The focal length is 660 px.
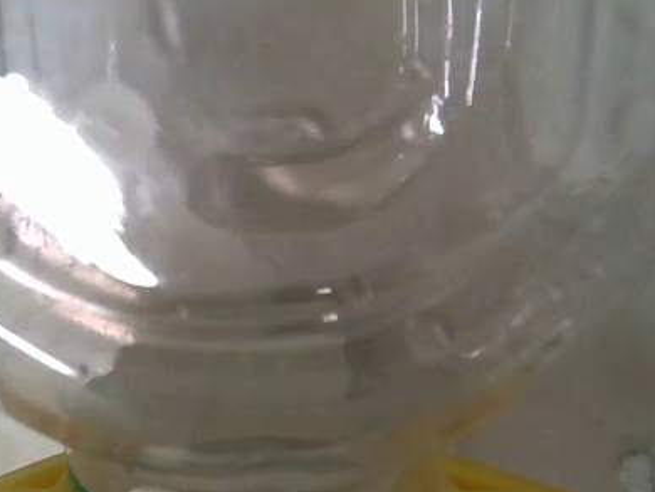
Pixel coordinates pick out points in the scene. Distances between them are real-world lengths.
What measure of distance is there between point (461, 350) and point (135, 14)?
66mm

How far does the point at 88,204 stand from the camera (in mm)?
95

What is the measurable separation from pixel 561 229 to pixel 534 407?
0.027m

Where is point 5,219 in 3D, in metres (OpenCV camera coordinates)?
(-0.049, -0.004, 0.097)

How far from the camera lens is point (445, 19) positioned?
8.9 cm

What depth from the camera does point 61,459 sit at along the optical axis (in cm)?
8.5

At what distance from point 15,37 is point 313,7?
0.043 meters

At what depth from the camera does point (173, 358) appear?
0.324ft

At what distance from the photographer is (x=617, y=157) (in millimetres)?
93

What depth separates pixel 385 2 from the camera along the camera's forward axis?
0.088 meters

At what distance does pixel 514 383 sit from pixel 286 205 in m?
0.042

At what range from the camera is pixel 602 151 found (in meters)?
0.093

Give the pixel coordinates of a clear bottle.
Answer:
[242,128]

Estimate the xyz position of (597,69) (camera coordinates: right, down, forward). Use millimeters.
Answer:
(35, -23, 90)

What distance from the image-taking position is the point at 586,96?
9.1 cm
